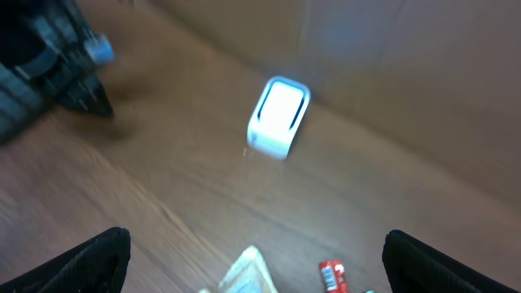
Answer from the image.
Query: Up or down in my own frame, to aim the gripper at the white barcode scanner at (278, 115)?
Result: Down.
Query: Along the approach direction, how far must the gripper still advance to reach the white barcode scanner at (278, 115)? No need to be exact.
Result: About 0.41m.
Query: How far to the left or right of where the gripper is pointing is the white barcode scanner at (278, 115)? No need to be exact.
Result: Right 0.03m.
